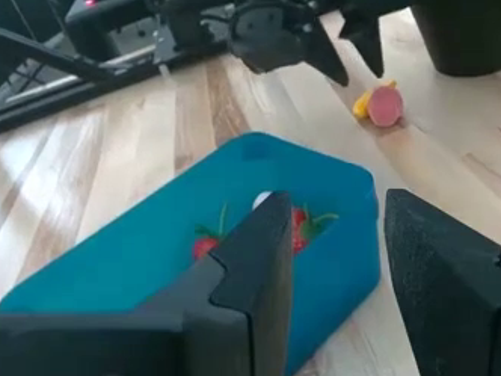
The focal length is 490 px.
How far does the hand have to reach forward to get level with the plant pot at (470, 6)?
About 32.0 cm
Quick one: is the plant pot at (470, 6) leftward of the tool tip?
No
